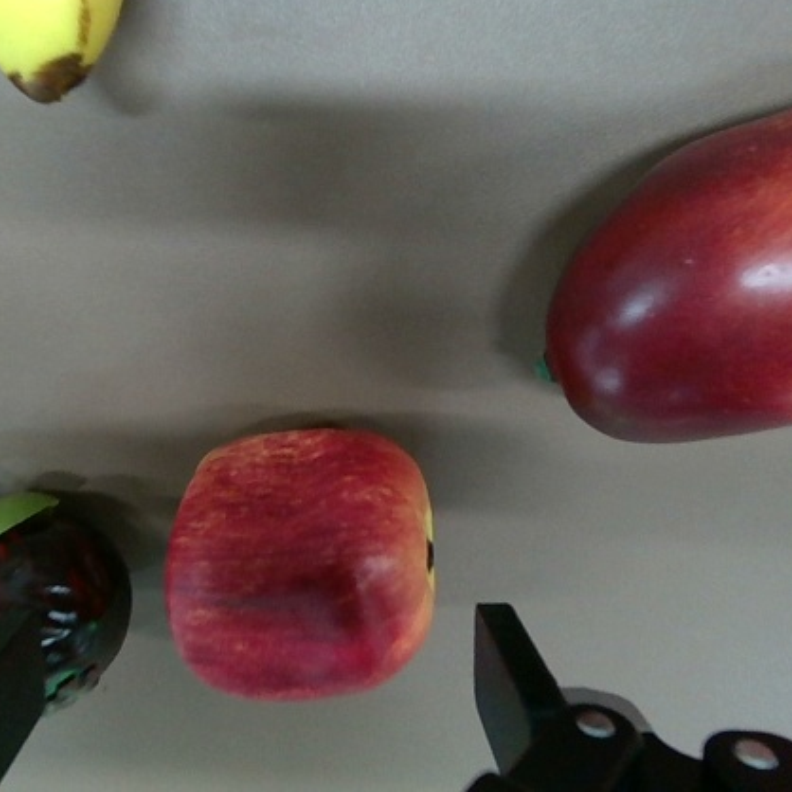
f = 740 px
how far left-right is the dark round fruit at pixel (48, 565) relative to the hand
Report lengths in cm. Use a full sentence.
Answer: The sideways correction needed to align the end effector with the dark round fruit at pixel (48, 565) is 6.2cm left.
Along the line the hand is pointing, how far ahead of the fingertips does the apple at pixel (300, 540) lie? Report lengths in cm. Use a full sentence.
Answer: Moving straight along its axis, the tool tip reaches the level of the apple at pixel (300, 540) after 0.9cm.
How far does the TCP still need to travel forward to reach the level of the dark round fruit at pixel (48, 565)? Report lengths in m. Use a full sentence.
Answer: Only counting the approach direction, the dark round fruit at pixel (48, 565) is forward of the fingertip plane by 0.037m.
